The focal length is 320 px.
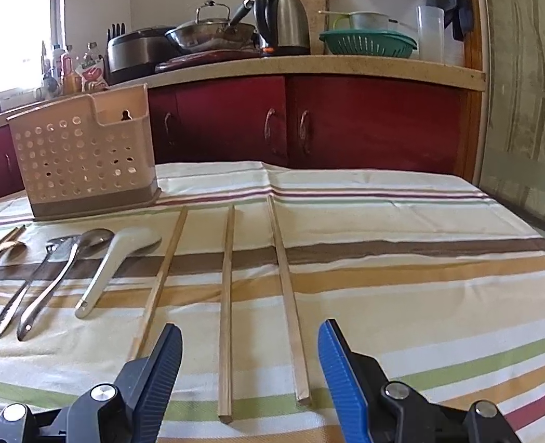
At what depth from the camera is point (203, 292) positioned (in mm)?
209

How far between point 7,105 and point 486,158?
216.7 cm

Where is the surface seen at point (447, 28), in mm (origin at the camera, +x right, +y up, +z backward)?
(604, 668, -818)

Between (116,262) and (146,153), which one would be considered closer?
(116,262)

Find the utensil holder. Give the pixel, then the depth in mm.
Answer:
(87, 156), 317 mm

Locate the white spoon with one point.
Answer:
[113, 265]

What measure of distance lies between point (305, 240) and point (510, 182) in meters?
1.361

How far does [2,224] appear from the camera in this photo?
33.7cm

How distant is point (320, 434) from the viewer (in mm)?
114

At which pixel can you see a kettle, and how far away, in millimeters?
[284, 21], 759 millimeters

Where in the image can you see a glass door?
(544,78)

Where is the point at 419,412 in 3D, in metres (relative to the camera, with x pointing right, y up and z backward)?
(0.038, -0.047, -0.064)

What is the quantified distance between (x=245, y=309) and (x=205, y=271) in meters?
0.054

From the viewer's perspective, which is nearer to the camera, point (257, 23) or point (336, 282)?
point (336, 282)

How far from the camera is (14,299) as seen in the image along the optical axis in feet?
0.615

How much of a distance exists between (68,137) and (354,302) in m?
0.340

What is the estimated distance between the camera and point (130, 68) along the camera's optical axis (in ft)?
3.428

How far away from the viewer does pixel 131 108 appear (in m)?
0.357

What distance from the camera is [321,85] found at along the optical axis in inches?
24.67

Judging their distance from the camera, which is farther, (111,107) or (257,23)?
(257,23)

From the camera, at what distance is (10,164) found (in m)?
0.701
